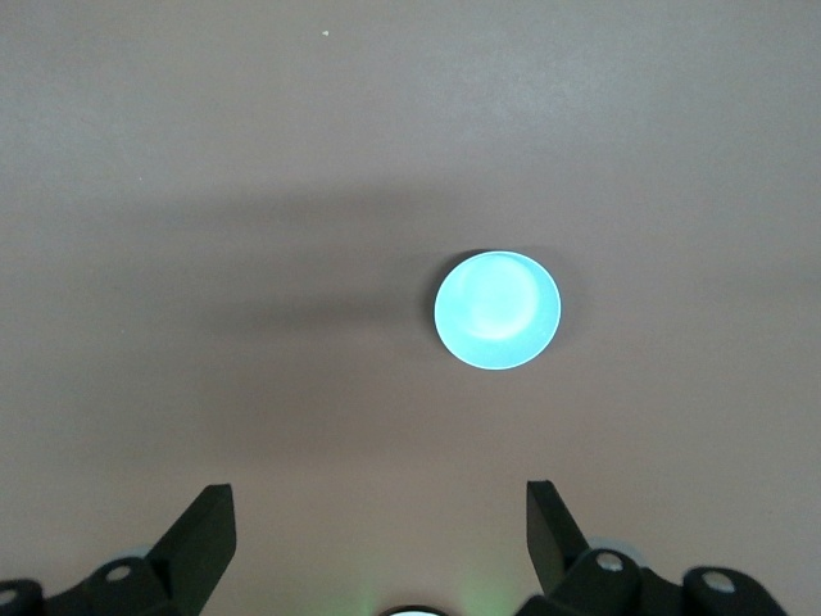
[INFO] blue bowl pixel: <498, 309>
